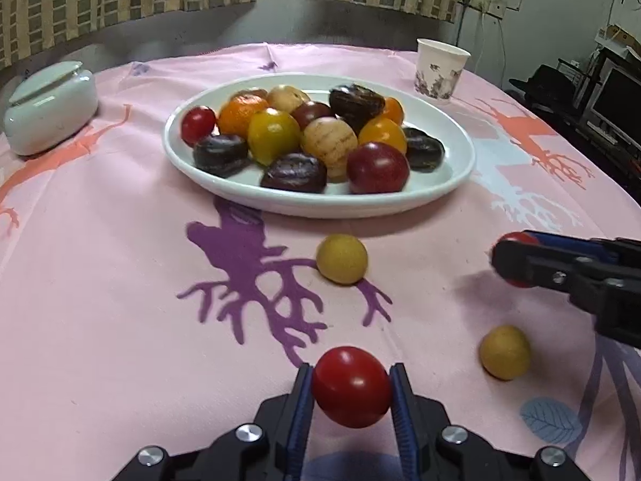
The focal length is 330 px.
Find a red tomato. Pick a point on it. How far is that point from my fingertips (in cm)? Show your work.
Where the fingertips would meet: at (349, 373), depth ≈ 13.1 cm
Red tomato: at (351, 386), depth ≈ 10.3 cm
Forward = object depth - fingertip depth = 10.3 - 13.1 = -2.8 cm
Right of the fingertips ≈ 0.1 cm
Down from the fingertips ≈ -0.3 cm
Straight-line distance = √(forward² + right² + down²) = √((-2.8)² + 0.1² + (-0.3)²) = 2.8 cm
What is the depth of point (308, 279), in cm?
17.4
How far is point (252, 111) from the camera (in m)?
0.220
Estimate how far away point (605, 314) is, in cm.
8.3
